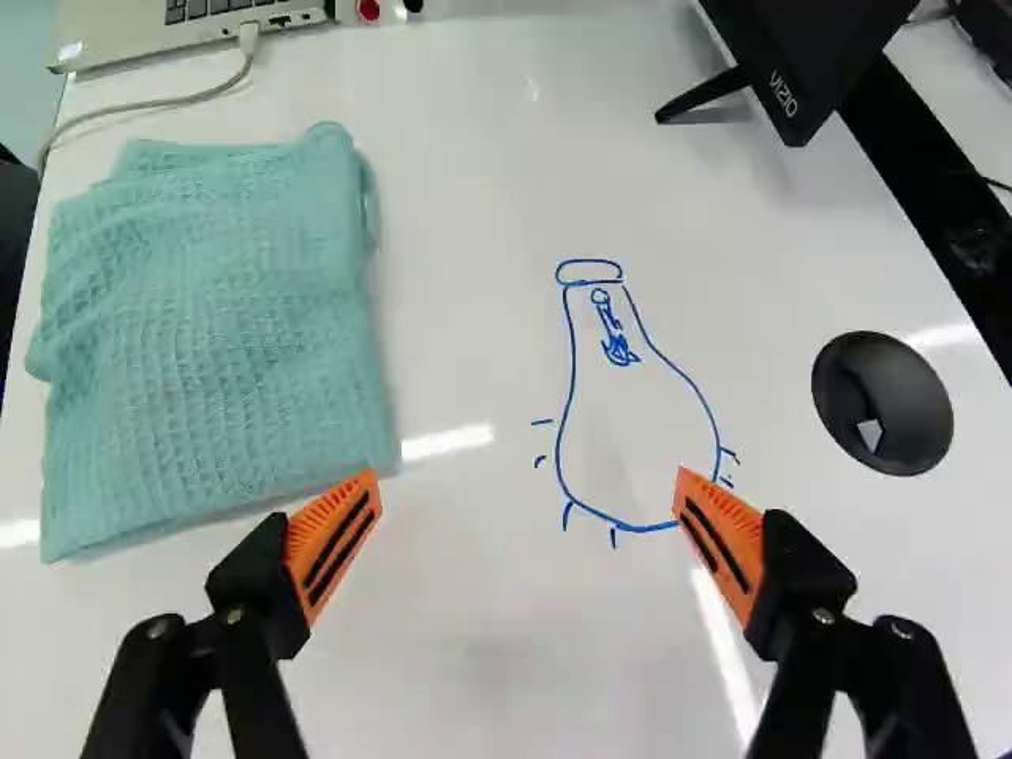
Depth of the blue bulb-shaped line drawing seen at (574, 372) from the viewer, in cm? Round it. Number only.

22

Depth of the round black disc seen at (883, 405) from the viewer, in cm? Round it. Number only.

22

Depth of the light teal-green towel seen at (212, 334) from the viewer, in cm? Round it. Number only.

19

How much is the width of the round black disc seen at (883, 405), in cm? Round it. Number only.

9

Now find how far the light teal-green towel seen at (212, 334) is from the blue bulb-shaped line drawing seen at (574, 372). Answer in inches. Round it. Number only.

8

